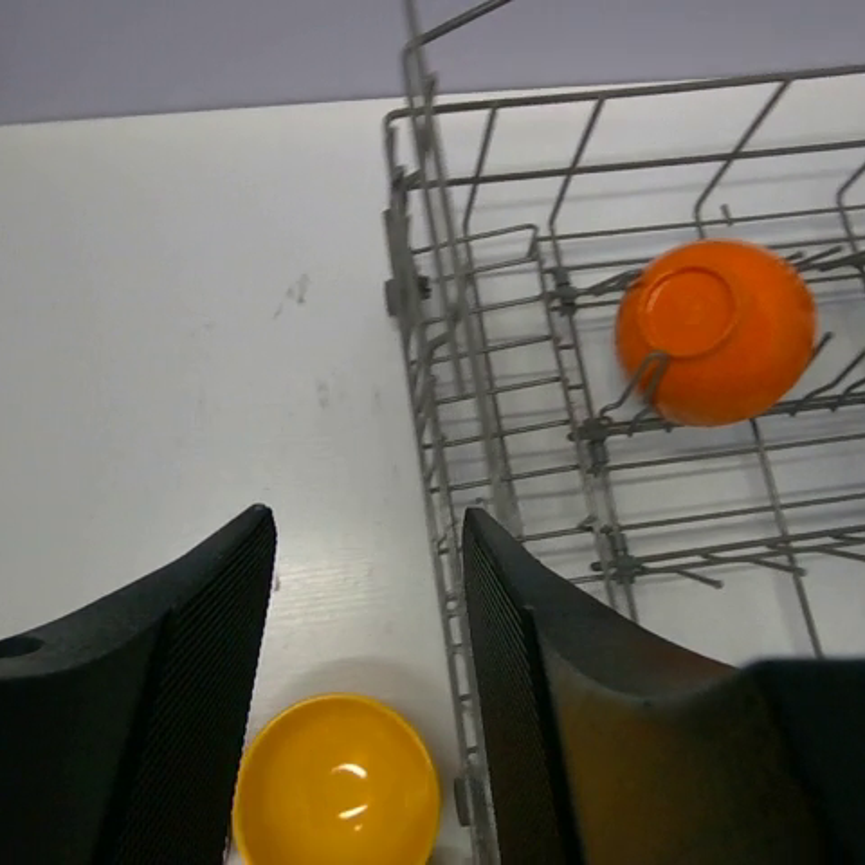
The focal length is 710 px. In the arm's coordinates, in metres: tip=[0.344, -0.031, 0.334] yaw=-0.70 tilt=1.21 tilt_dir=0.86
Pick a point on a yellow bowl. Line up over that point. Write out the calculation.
Yellow bowl: at (337, 784)
Spot straight below the gripper: (372, 628)
Error right in the picture ≈ -0.018 m
Error up in the picture ≈ -0.091 m
Picture right, in the arm's axes = (cos(yaw), sin(yaw)) = (cos(-0.70), sin(-0.70)) = (0.765, -0.644)
Picture up, in the arm's axes = (-sin(yaw), cos(yaw)) = (0.644, 0.765)
Move = error right × picture right + error up × picture up = -0.018 × (0.765, -0.644) + (-0.091) × (0.644, 0.765) = (-0.072, -0.058) m
Goal = tip + move = (0.344, -0.031) + (-0.072, -0.058) = (0.272, -0.089) m
Distance to move = √((-0.072)² + (-0.058)²) = 0.092 m
Lined up before moving (within 0.02 m)? 0.092 ≥ 0.02, so no
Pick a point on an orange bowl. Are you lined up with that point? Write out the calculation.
Orange bowl: at (718, 305)
Spot straight below the gripper: (372, 628)
Error right in the picture ≈ 0.189 m
Error up in the picture ≈ 0.166 m
Picture right, in the arm's axes = (cos(yaw), sin(yaw)) = (cos(-0.70), sin(-0.70)) = (0.765, -0.644)
Picture up, in the arm's axes = (-sin(yaw), cos(yaw)) = (0.644, 0.765)
Move = error right × picture right + error up × picture up = 0.189 × (0.765, -0.644) + 0.166 × (0.644, 0.765) = (0.251, 0.005) m
Goal = tip + move = (0.344, -0.031) + (0.251, 0.005) = (0.595, -0.026) m
Distance to move = √(0.251² + 0.005²) = 0.251 m
Lined up (within 0.02 m)? 0.251 ≥ 0.02, so no
